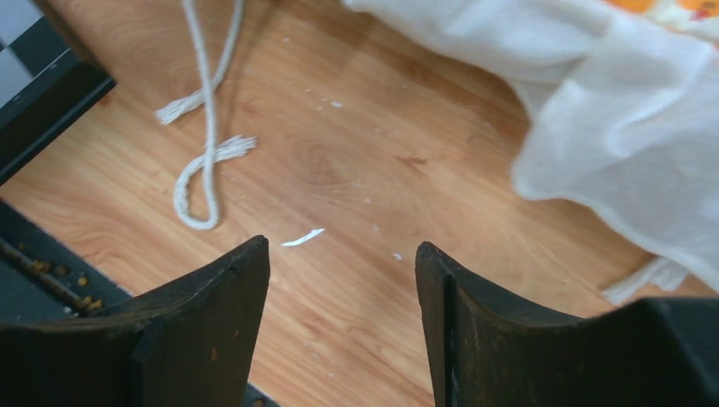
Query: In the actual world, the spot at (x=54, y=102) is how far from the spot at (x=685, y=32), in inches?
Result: 15.0 inches
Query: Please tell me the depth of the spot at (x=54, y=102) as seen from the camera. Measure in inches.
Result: 11.0 inches
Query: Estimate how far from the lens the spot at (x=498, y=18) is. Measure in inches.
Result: 5.5 inches
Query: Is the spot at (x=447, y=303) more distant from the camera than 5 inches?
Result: no
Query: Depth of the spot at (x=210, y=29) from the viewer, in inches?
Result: 11.9 inches
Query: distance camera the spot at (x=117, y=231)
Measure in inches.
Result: 11.3 inches
